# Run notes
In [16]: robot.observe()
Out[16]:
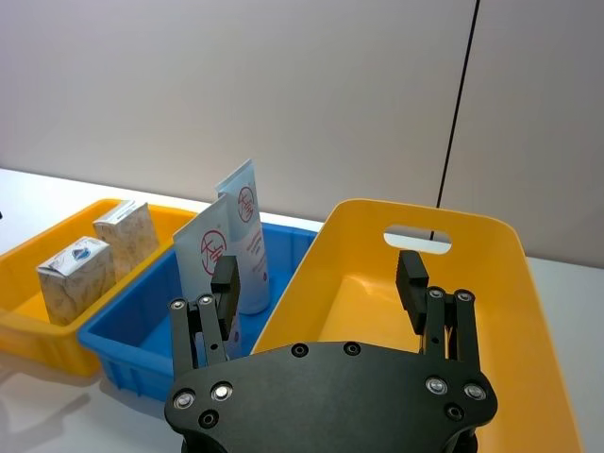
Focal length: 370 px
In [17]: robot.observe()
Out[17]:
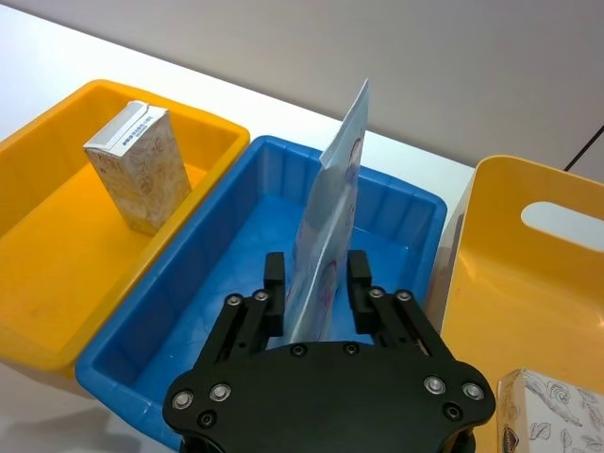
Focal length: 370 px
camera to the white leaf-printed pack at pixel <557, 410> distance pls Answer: The picture puts the white leaf-printed pack at pixel <557, 410> at a depth of 25.6 centimeters.
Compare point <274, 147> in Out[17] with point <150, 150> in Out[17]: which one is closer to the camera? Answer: Comparing point <274, 147> in Out[17] and point <150, 150> in Out[17], the smaller distance from the camera belongs to point <150, 150> in Out[17].
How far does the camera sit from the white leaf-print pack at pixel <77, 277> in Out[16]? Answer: From the look of it, the white leaf-print pack at pixel <77, 277> in Out[16] is 35.7 centimeters from the camera.
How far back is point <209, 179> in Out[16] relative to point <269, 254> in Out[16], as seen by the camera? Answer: Compared with point <269, 254> in Out[16], point <209, 179> in Out[16] is farther from the lens by 17.4 centimeters.
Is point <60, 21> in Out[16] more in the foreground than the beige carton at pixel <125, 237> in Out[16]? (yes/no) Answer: No
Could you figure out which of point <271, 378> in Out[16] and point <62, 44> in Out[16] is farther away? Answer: Seen from the camera, of point <271, 378> in Out[16] and point <62, 44> in Out[16] the further one is point <62, 44> in Out[16].
